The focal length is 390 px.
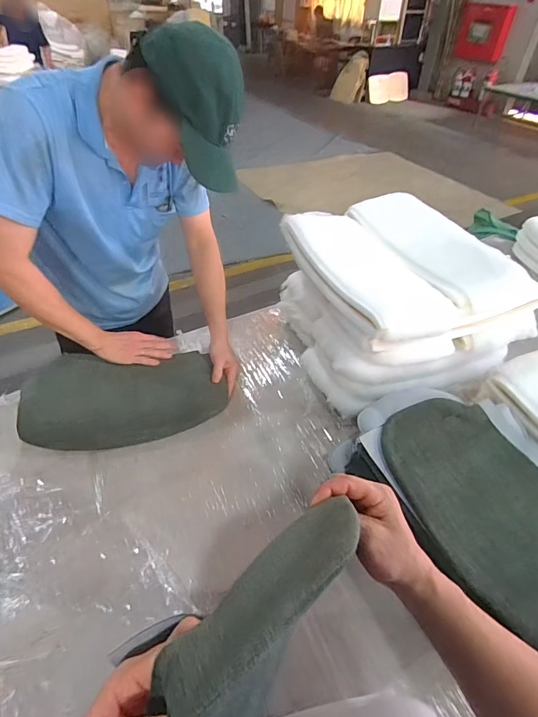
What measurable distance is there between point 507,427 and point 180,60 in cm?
86.3

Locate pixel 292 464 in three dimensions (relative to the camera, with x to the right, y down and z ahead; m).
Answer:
(0.051, 0.229, 0.844)

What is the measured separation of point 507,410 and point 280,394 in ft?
1.61

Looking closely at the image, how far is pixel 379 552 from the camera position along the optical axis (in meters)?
0.39

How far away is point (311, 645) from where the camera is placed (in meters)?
0.61

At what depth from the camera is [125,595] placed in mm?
649

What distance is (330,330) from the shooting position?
89.9 centimetres

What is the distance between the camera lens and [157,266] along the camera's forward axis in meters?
1.13

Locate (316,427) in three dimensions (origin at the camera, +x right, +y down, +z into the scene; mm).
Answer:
(113, 163, 919)

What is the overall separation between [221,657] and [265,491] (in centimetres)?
55.6

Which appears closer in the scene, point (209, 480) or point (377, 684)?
point (377, 684)

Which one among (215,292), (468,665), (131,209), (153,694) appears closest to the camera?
(153,694)

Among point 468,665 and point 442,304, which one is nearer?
point 468,665

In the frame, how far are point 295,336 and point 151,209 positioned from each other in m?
0.51

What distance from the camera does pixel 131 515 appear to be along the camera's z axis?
2.461 feet

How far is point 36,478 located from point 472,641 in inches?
30.92

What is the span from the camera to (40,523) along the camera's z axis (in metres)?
0.73

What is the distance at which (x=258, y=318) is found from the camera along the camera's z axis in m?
1.22

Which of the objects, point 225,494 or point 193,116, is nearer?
point 193,116

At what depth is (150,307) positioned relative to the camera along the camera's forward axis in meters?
1.16

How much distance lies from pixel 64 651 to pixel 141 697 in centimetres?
48.6

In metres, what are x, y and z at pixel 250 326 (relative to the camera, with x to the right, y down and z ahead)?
(-0.057, -0.098, 1.186)

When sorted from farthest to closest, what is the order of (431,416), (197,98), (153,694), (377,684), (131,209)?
(131,209), (431,416), (197,98), (377,684), (153,694)
